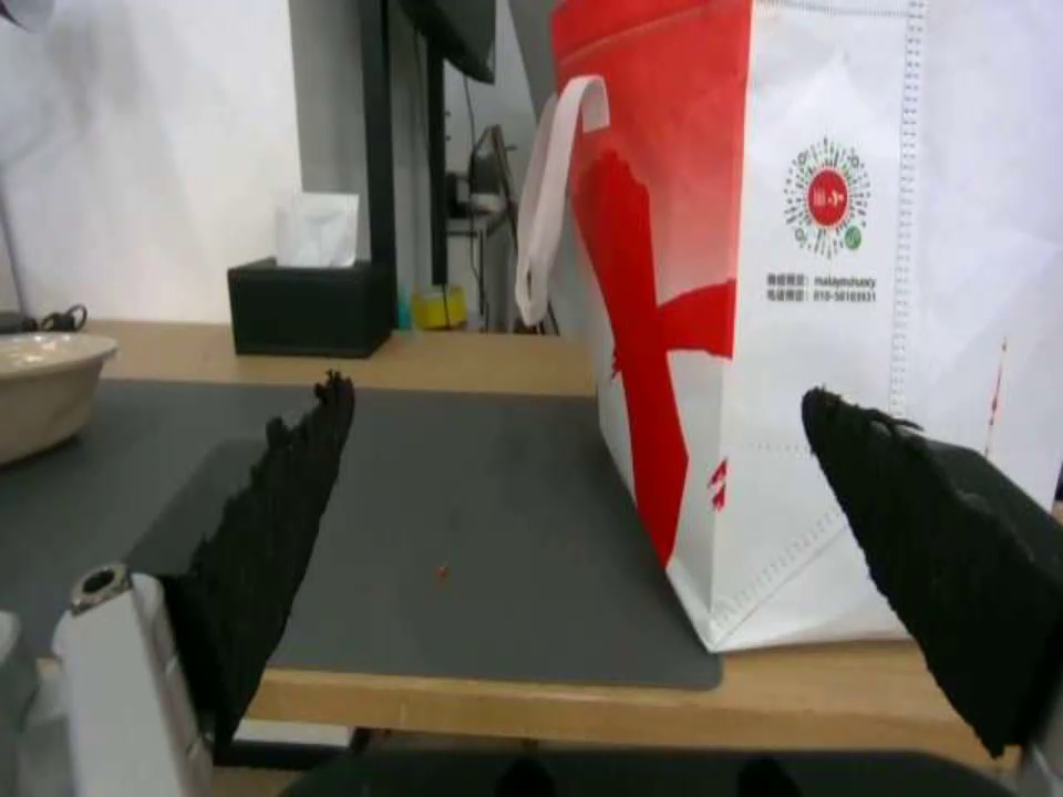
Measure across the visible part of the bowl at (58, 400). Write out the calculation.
Actual size: about 10.6 cm
Opposite edges: (58, 333), (58, 443)
Size in pixels = 443 - 333 = 110 px
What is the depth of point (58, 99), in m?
0.88
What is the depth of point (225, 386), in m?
0.67
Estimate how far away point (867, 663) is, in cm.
32.6
